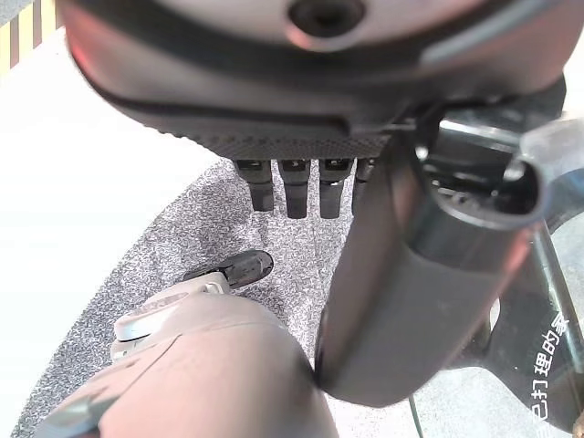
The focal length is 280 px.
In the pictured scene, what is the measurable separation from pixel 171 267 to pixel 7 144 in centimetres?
36.0

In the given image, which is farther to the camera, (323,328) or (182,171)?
(182,171)

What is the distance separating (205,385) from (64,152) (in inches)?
24.61

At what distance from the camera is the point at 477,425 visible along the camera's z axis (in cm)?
65.0

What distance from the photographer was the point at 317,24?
45mm

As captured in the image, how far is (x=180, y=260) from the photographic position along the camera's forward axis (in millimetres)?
556

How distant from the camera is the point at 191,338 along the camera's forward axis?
11.9 centimetres

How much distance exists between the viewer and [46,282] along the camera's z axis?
50.0 cm

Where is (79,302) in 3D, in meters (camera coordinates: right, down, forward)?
(-0.423, 0.134, 0.512)

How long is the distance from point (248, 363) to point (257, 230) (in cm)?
50.6

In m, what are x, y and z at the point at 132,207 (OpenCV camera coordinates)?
(-0.340, -0.044, 0.537)

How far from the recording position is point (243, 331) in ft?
0.400

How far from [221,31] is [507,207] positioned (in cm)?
6.0

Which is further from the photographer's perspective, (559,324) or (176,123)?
(559,324)

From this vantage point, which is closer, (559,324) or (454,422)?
(559,324)

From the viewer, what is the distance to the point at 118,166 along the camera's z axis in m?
0.532

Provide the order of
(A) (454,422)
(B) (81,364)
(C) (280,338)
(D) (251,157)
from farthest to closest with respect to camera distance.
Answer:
(A) (454,422), (B) (81,364), (C) (280,338), (D) (251,157)

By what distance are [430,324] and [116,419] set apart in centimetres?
8.5

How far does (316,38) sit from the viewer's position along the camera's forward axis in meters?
0.047

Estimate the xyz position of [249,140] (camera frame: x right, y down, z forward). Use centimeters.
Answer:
(-1.5, -2.4, 7.4)

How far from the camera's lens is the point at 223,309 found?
162 mm

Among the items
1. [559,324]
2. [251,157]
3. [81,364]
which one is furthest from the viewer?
[81,364]

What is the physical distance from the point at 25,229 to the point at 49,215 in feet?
0.152
